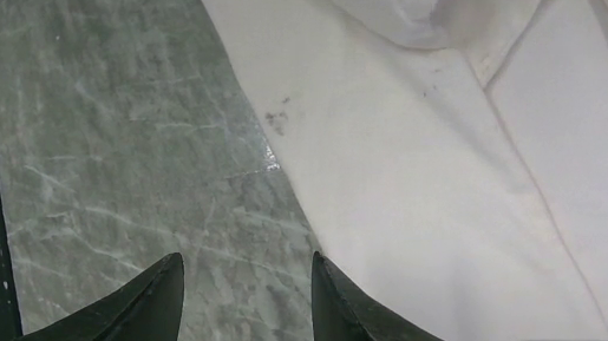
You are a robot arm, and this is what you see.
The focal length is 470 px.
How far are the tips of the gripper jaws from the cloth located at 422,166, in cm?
13.6 cm
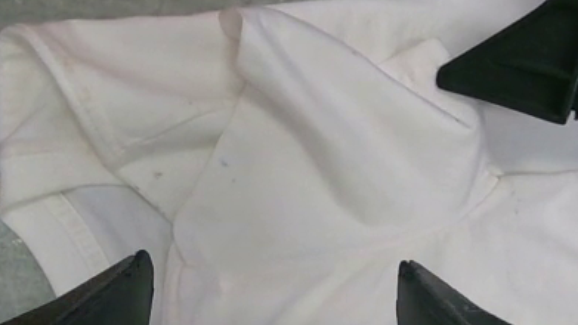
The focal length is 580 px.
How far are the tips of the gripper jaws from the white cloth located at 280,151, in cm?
18.5 cm
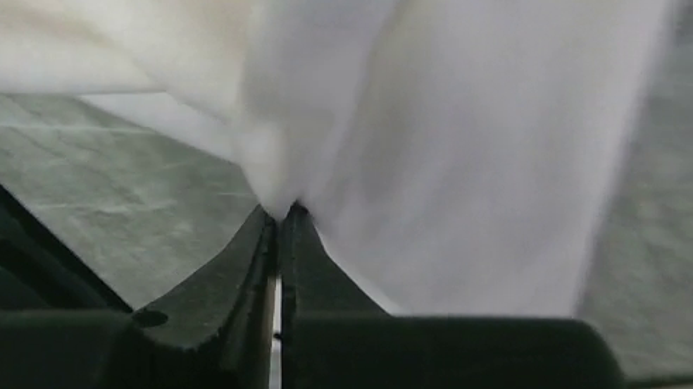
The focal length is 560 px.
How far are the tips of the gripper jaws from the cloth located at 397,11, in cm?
6.0 cm
